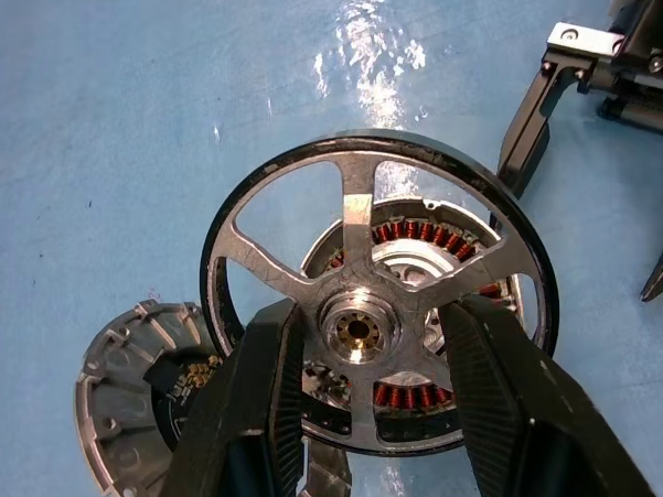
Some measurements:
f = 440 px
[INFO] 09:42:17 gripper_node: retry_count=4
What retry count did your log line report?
4 retries
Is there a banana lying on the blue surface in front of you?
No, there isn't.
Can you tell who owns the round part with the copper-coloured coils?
No, I can't tell who owns it from the photo.
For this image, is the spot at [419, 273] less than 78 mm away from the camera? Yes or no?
no
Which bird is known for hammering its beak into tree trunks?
The woodpecker
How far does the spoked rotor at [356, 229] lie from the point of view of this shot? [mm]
88 mm
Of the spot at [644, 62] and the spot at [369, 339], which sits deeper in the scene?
the spot at [644, 62]
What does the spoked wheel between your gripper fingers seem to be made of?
Metal
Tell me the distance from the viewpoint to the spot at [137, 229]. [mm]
288 mm
